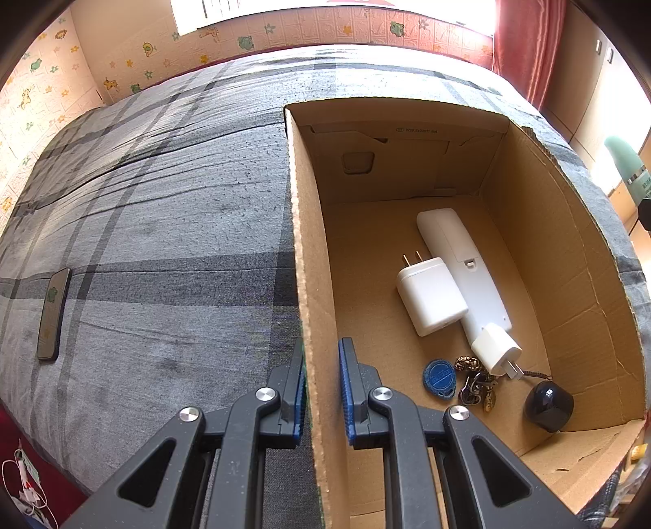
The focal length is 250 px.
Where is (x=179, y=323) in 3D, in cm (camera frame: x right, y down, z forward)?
(-13.0, 3.8, 20.1)

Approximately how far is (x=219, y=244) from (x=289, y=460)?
207mm

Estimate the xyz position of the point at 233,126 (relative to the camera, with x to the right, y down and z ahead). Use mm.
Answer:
(-152, -267, 354)

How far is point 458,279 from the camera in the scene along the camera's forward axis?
0.183 metres

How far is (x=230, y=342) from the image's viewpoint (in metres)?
0.192

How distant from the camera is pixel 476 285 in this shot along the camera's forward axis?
7.09 inches

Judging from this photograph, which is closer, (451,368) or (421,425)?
(421,425)

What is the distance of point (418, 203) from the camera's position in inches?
9.58

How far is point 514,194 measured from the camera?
0.609ft

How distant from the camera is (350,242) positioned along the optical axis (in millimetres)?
225

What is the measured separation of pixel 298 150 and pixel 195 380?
0.621 ft

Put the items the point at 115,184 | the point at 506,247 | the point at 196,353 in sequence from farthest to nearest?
the point at 115,184 > the point at 506,247 > the point at 196,353

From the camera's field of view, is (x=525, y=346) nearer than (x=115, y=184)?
Yes

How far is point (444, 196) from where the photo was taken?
248 millimetres

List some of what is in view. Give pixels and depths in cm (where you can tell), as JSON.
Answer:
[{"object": "white remote", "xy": [464, 269], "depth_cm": 18.6}, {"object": "open cardboard box", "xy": [309, 252]}, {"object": "large white charger", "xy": [431, 296], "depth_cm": 17.0}, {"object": "dark phone", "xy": [52, 312]}, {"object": "small white plug", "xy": [496, 352], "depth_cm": 13.7}, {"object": "grey plaid bedcover", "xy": [162, 228], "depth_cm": 26.0}]

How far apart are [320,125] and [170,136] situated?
0.407m

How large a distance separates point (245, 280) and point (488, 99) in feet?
2.321

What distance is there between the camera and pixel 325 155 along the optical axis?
196mm
